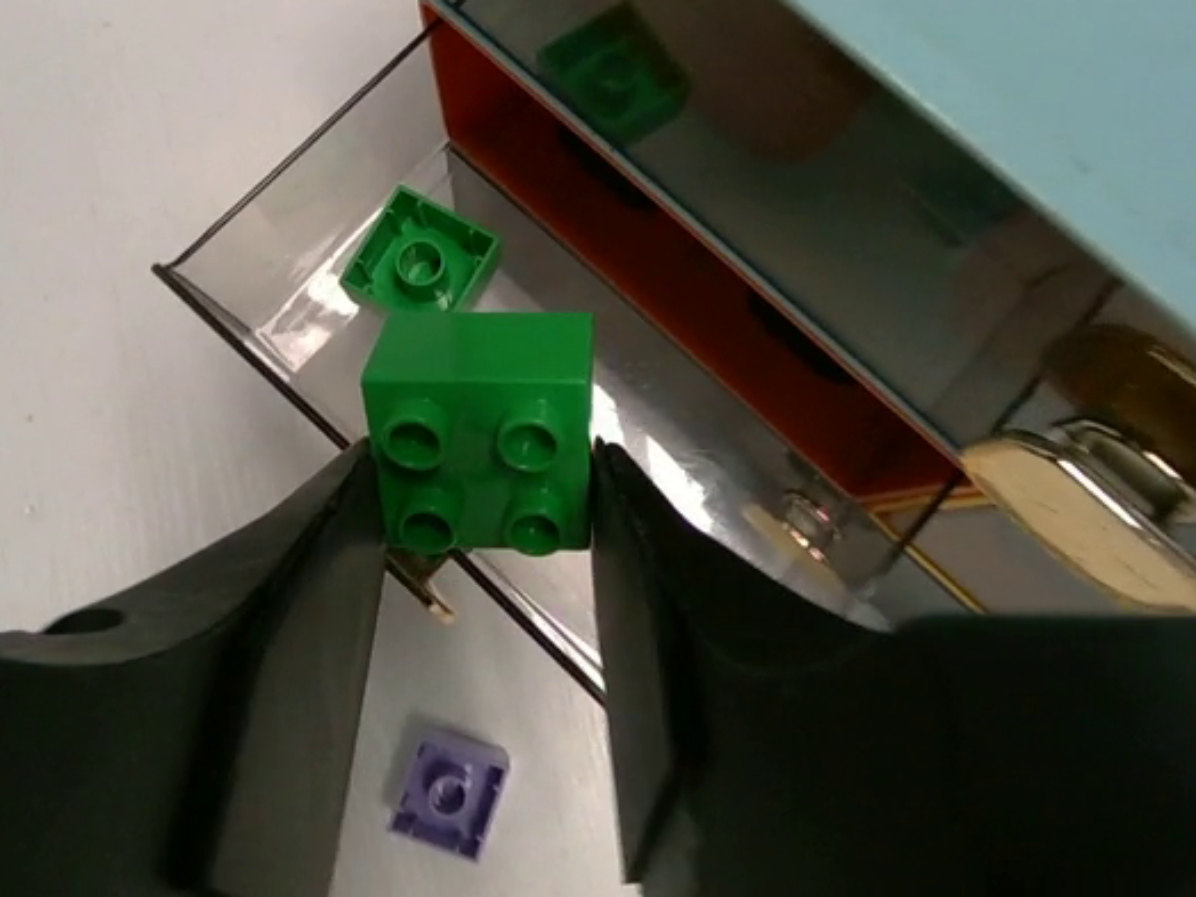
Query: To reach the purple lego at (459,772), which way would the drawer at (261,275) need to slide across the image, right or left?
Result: right
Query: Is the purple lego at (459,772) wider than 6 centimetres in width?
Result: No
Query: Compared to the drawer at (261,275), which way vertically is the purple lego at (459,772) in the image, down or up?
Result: down
